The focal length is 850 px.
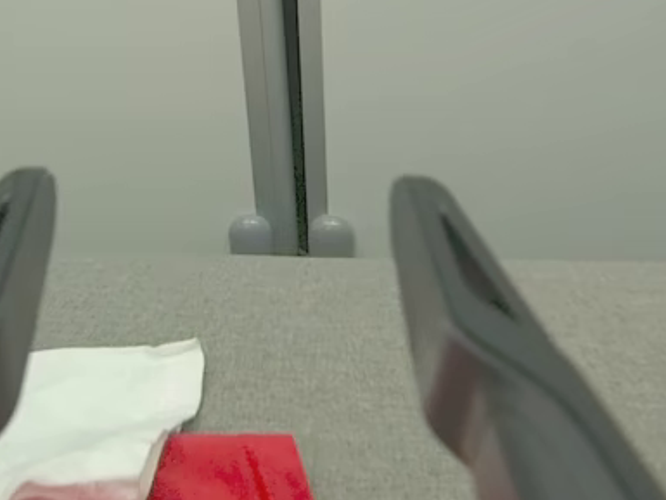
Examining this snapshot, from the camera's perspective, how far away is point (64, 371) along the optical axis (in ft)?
1.115

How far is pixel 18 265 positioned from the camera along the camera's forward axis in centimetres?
8.8

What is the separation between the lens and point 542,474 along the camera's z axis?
0.244 ft

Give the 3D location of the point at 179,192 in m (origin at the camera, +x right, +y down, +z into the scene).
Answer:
(-0.138, -0.051, 0.738)

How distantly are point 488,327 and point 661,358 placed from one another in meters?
0.306

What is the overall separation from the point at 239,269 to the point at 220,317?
0.171 ft

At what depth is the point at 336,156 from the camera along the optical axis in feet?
2.338

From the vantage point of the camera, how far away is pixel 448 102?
0.681 meters

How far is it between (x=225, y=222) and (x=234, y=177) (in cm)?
4.6

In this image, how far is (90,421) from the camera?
0.312 metres

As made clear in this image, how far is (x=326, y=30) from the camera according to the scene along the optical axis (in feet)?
2.156

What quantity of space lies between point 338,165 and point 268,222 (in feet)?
0.274

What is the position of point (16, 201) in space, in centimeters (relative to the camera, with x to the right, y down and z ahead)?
(-3.7, -0.6, 9.4)

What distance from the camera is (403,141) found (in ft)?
2.295

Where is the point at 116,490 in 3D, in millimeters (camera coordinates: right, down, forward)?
(-62, 68, 244)

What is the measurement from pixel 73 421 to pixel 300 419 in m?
0.084

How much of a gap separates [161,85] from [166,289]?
1.039 feet

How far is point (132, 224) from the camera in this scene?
0.756 m
